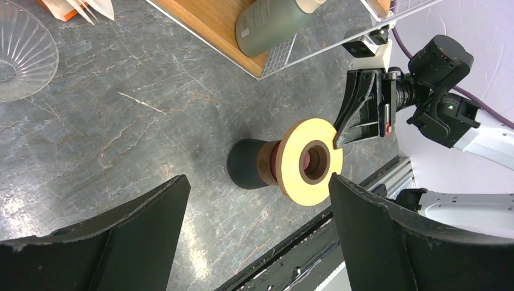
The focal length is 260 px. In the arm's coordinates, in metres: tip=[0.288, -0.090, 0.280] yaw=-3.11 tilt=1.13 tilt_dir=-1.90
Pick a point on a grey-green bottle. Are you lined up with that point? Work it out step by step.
Grey-green bottle: at (273, 18)
Where the gripper would land, going straight down: (144, 179)
Gap right in the picture ~ 0.140 m
Gap up in the picture ~ 0.235 m
Picture right, in the arm's axes = (cos(yaw), sin(yaw)) = (cos(-3.11), sin(-3.11)) = (-1.000, -0.032)
Picture up, in the arm's axes = (-sin(yaw), cos(yaw)) = (0.032, -1.000)
Move = gap right * picture right + gap up * picture up = 0.140 * (-1.000, -0.032) + 0.235 * (0.032, -1.000) = (-0.132, -0.239) m
New position = tip + move = (0.288, -0.090) + (-0.132, -0.239) = (0.156, -0.329) m
Distance to move = sqrt((-0.132)**2 + (-0.239)**2) = 0.273 m
Lined up (within 0.02 m)? 0.273 >= 0.02, so no
